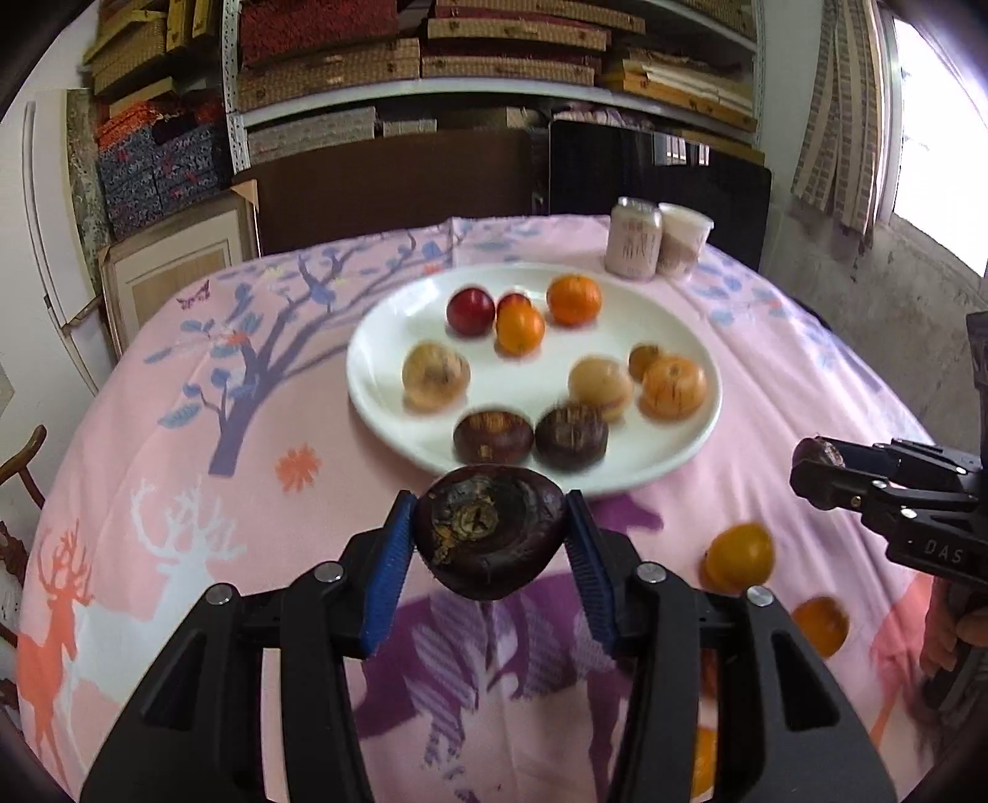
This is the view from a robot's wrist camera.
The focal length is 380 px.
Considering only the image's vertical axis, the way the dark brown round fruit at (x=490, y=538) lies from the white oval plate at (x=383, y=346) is down.
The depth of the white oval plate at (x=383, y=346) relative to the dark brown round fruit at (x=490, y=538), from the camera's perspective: farther.
